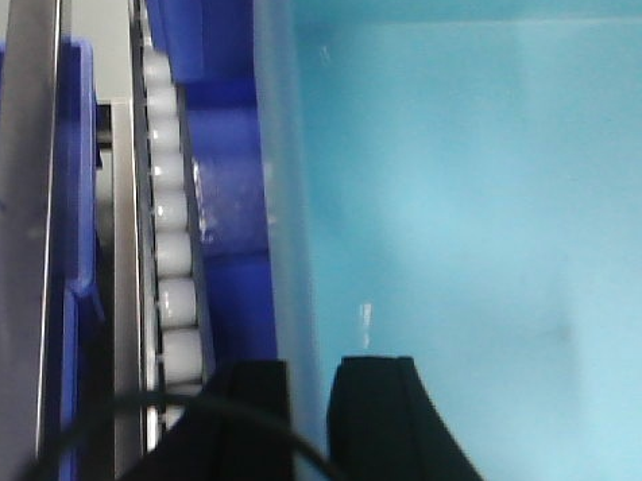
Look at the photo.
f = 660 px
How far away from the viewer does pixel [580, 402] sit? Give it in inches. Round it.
roughly 8 in
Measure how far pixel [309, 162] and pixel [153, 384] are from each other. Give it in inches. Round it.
roughly 8 in
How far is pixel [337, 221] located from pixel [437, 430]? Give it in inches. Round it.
roughly 6 in
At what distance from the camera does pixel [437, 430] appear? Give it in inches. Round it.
roughly 4 in
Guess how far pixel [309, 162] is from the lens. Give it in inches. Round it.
roughly 9 in
